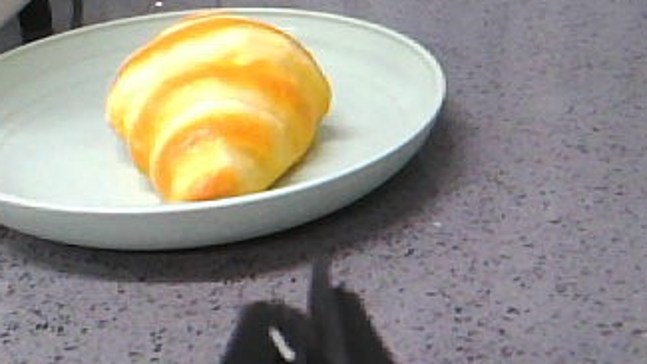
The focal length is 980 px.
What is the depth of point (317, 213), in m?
0.308
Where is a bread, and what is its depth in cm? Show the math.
Pixel: (219, 104)
Opposite edges: (137, 168), (301, 45)
Size in the image = √((301 - 137)² + (168 - 45)²) = 205 px
True size ≈ 7.5 cm
Depth = focal length · true size / size in the image = 980 · 7.5 / 205 = 35.9 cm
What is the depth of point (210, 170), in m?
0.313
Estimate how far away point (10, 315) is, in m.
0.292
